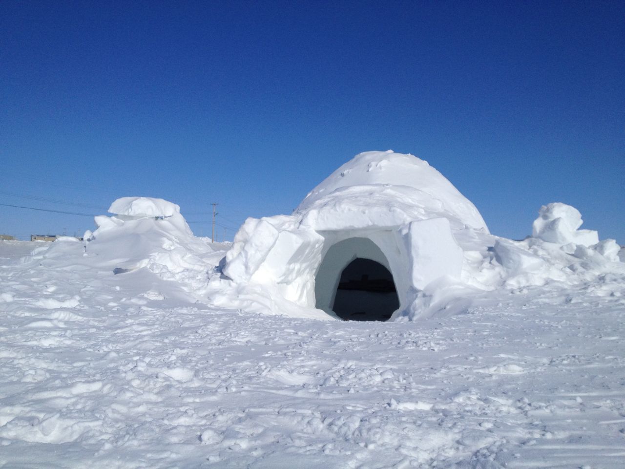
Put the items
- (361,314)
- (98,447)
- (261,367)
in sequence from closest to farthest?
(98,447), (261,367), (361,314)

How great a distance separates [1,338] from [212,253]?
670 centimetres

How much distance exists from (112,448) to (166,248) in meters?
8.35

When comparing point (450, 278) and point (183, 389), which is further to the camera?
point (450, 278)

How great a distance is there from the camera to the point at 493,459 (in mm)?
2289

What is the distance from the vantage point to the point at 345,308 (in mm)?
15492

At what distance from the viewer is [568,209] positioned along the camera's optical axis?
9.33m

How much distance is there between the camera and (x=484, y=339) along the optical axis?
4691 mm

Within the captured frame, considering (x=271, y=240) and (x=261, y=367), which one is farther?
(x=271, y=240)

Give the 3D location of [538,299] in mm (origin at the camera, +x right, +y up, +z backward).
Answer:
(3303, -953, -6566)

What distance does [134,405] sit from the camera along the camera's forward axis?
119 inches

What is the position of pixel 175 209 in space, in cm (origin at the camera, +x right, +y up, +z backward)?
(-407, 73, -1335)

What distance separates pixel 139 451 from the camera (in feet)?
7.93

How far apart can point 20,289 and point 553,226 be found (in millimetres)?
9620

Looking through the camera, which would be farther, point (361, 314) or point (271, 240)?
point (361, 314)

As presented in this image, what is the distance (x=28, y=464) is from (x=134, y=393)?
0.94 meters

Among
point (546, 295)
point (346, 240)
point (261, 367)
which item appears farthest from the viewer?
point (346, 240)

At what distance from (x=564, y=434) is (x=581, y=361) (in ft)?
5.29

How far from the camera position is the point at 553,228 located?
30.1 ft

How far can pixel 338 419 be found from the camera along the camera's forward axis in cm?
279

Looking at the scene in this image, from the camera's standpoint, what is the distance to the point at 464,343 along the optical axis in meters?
4.59

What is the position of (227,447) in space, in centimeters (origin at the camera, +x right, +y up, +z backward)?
(-47, -117, -248)

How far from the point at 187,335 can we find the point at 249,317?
1.48 metres
